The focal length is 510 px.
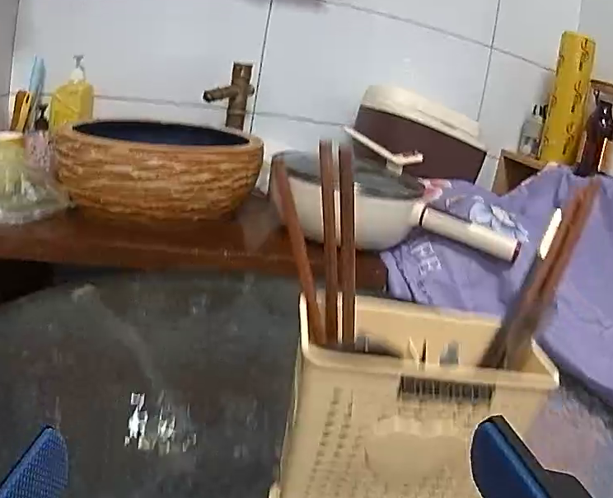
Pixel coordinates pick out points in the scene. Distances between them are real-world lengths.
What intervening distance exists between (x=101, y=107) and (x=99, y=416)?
900 mm

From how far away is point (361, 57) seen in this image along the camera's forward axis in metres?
1.18

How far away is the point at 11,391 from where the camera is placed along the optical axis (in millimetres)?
376

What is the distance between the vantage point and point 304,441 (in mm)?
251

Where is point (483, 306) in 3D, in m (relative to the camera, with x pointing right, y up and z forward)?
(0.304, -0.095, 0.828)

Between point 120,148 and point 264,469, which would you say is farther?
point 120,148

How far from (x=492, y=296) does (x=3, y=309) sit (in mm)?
742

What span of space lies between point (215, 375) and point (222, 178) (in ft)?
1.35

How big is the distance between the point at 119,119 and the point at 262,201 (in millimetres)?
356

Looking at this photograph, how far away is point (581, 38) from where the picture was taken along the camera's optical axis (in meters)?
1.07

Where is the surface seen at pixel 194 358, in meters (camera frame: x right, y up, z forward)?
(-0.113, -0.110, 0.492)

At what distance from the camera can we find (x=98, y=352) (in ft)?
1.53

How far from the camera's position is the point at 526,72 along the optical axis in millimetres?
1277

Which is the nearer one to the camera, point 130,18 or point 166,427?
point 166,427

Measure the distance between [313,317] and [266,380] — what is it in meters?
0.22

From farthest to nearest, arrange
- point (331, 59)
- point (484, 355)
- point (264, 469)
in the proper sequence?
point (331, 59) → point (264, 469) → point (484, 355)

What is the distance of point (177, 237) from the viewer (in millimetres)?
801

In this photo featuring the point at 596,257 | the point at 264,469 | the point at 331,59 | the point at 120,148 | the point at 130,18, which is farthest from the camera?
the point at 331,59

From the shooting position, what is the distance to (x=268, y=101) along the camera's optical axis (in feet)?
3.83

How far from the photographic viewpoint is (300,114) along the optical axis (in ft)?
3.92

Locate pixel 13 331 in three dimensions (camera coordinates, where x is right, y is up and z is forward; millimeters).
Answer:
(-307, -83, 463)

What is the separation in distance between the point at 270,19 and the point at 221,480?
103.8 cm
